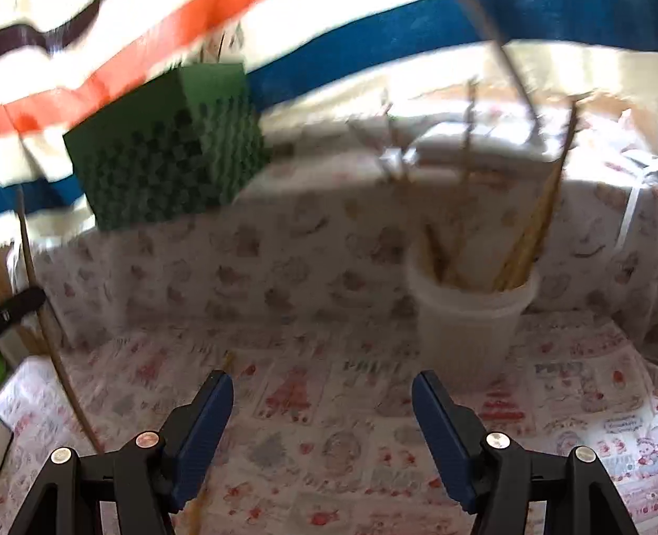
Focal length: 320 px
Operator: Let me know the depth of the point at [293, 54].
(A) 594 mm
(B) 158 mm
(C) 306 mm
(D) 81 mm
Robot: C
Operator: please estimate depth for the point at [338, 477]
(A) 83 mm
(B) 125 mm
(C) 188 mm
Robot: C
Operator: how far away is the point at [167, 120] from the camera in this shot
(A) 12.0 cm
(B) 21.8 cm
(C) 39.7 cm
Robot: B
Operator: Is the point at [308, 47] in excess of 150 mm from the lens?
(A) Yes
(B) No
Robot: A
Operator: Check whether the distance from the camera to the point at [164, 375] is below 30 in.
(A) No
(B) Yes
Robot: B
